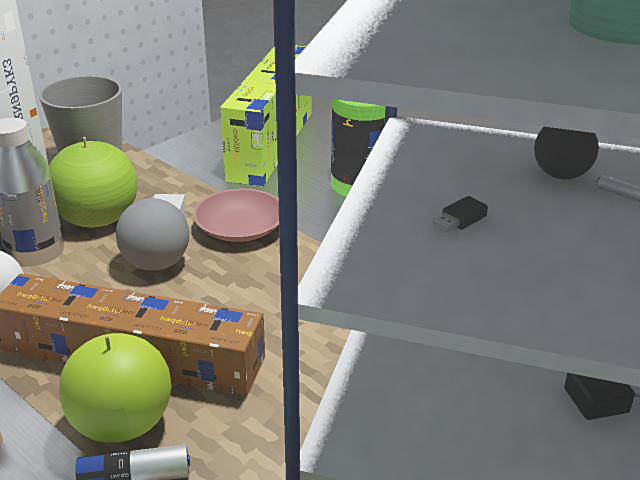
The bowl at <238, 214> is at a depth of 80.8cm.
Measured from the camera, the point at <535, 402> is 58.7cm away.
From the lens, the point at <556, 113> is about 35.8cm away.
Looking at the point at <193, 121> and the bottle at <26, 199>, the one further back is the point at <193, 121>.
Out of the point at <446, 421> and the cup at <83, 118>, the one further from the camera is the cup at <83, 118>.
